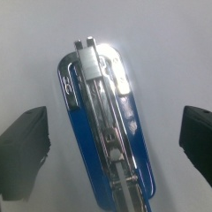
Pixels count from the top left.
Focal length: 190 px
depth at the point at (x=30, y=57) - 0.18 meters
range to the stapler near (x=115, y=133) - 0.14 meters
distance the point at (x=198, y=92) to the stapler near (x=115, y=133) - 0.09 meters
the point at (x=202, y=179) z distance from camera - 0.16 meters
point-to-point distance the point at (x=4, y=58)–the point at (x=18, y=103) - 0.05 meters
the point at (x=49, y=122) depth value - 0.17 meters
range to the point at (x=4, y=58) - 0.17 meters
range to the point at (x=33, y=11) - 0.18 meters
